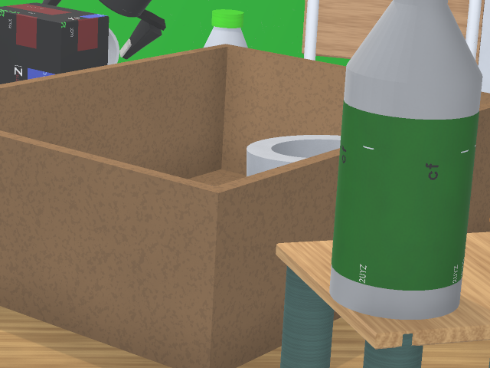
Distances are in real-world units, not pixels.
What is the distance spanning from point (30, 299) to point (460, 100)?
1.301ft

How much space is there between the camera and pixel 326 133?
125.2 cm

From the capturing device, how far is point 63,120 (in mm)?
1141

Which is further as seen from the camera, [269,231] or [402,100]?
[269,231]

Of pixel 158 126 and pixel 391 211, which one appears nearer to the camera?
pixel 391 211

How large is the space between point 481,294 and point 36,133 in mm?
498

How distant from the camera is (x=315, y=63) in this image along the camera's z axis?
1.245 metres

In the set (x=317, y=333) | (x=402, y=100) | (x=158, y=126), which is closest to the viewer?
(x=402, y=100)

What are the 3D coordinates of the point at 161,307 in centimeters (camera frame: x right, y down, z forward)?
(-5.2, 7.6, 87.7)

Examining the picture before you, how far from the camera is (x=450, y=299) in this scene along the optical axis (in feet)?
2.268

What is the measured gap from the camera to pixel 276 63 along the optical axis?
127.1cm

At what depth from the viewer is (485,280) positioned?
0.745 meters

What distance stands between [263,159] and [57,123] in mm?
184

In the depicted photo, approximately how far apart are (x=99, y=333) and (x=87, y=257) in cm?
5.0

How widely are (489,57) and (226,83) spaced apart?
421.8cm

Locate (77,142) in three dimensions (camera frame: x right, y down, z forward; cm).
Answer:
(-13.8, -3.4, 116.0)

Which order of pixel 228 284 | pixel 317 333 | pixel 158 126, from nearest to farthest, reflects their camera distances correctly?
1. pixel 317 333
2. pixel 228 284
3. pixel 158 126

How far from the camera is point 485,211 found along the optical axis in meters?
1.138

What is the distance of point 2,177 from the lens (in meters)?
0.942

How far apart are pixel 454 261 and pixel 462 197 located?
3.2 cm

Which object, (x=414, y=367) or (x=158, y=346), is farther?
(x=158, y=346)

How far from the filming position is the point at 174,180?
2.801ft

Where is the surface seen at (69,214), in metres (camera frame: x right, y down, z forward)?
(-0.113, 0.020, 0.911)
